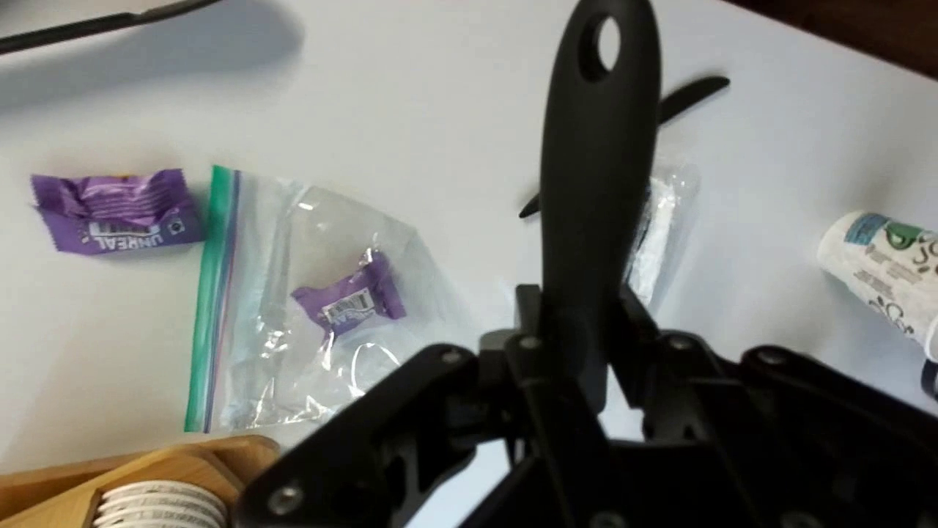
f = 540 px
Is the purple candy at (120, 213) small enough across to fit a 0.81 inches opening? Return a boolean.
false
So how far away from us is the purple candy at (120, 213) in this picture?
around 27.9 centimetres
